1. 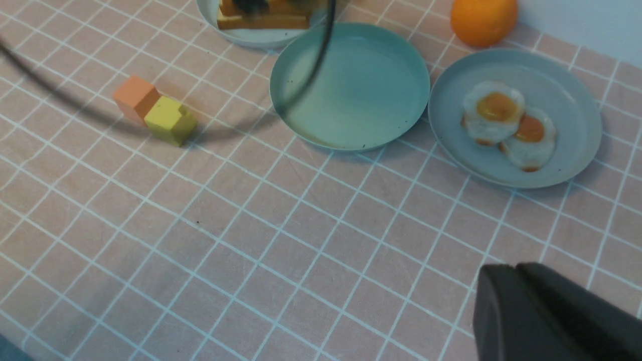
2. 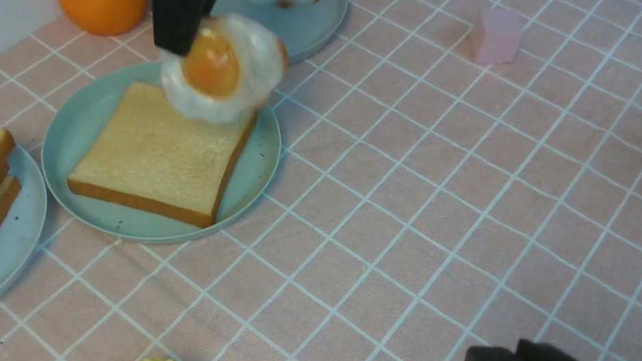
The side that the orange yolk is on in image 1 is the right.
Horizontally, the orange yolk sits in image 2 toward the left.
